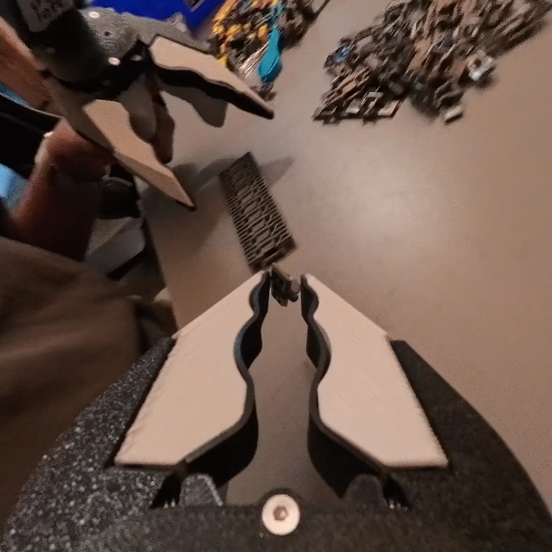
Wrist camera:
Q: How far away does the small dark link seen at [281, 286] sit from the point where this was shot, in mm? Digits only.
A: 153
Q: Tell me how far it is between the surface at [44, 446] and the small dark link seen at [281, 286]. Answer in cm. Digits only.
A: 18.0
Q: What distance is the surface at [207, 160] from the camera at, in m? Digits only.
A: 0.349
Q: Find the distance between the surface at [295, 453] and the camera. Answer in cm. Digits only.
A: 15.9
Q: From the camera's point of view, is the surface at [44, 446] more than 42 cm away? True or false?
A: false
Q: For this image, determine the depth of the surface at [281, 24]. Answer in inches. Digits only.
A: 14.2
